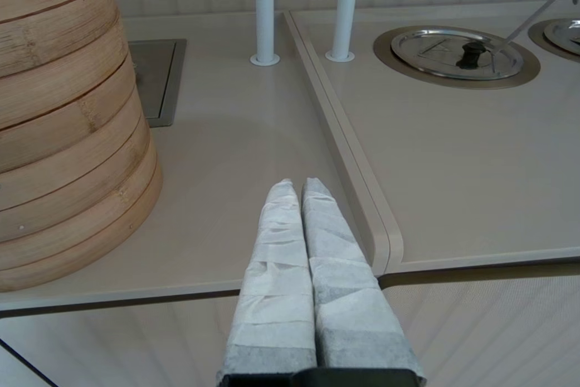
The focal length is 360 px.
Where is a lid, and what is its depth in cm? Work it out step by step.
Location: (447, 52)
Opposite edges: (391, 44), (523, 62)
Size in pixels = √((523 − 391)² + (62 − 44)²) = 133 px
True size ≈ 24.8 cm
Distance = focal length × true size ÷ size in pixels = 360 × 24.8 ÷ 133 = 67.1 cm
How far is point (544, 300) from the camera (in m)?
0.420
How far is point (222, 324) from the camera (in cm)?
39.6
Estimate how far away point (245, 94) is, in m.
0.606
